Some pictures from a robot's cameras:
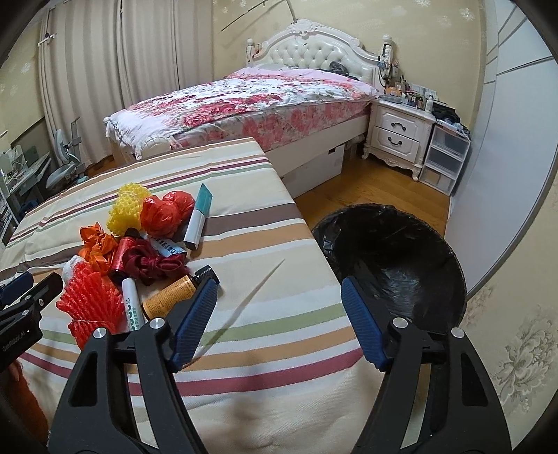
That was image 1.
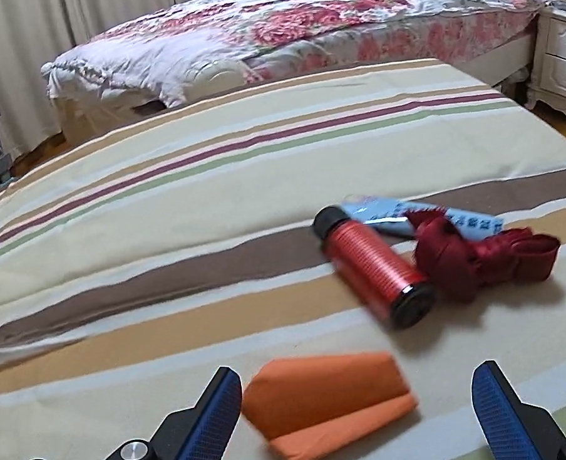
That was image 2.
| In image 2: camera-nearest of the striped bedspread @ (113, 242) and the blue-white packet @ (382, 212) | the blue-white packet |
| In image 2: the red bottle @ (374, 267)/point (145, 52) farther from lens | point (145, 52) |
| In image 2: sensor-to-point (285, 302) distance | 17cm |
